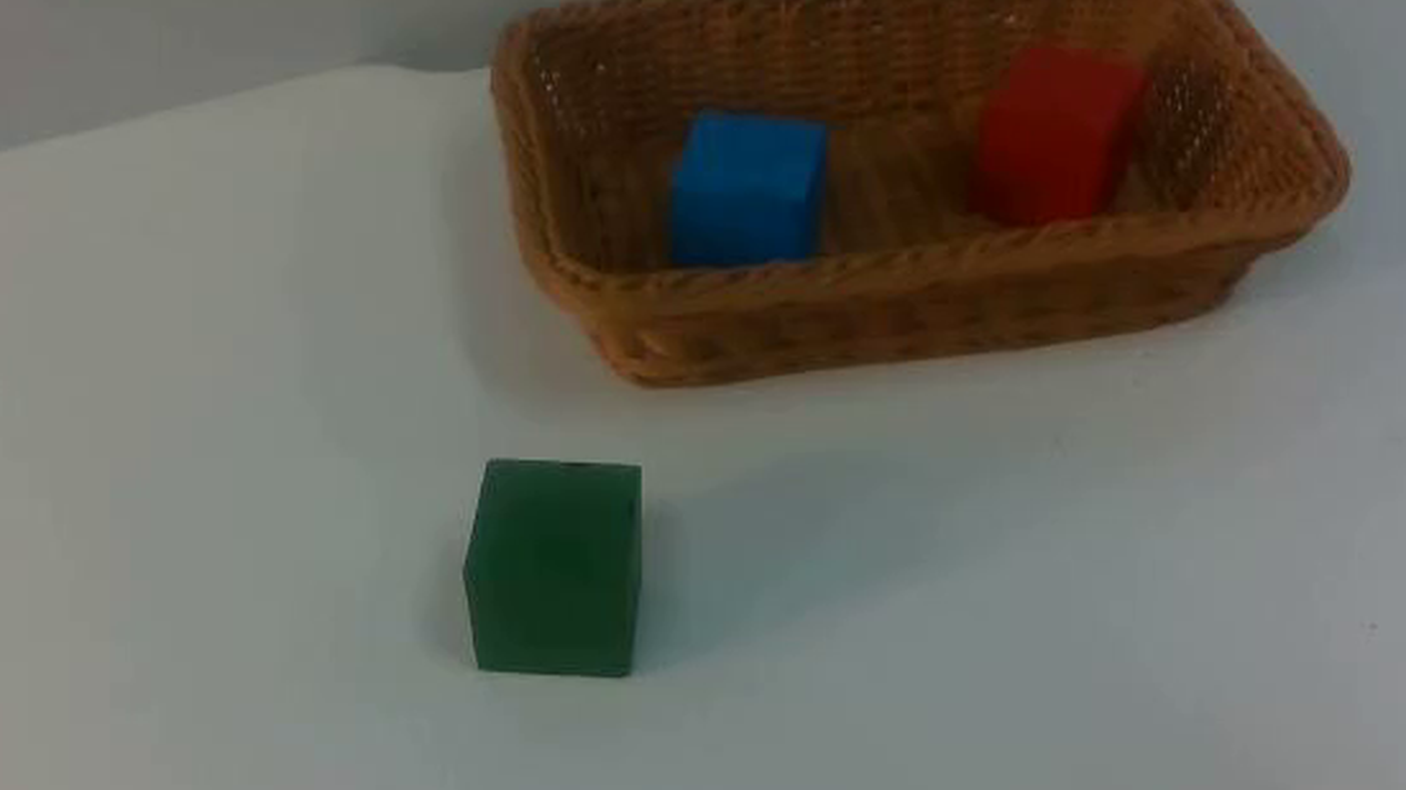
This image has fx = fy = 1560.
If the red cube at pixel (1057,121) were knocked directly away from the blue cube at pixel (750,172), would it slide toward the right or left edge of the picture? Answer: Right
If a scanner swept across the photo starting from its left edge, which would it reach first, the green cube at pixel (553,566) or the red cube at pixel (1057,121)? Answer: The green cube
